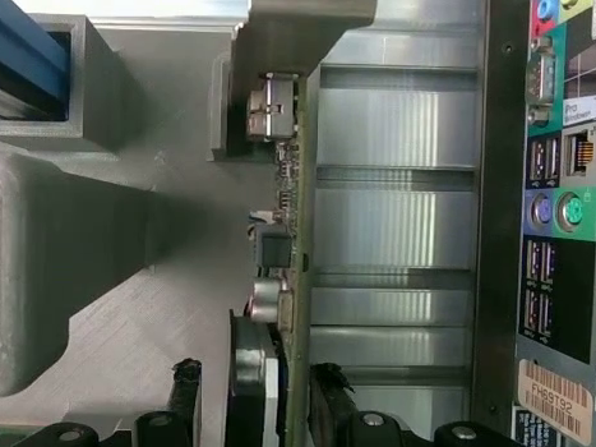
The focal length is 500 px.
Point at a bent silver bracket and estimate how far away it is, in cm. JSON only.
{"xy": [303, 10], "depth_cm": 7.4}
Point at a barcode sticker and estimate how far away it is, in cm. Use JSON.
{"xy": [558, 400], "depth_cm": 16.2}
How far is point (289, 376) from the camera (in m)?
0.122
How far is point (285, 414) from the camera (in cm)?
12.1
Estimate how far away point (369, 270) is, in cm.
20.2
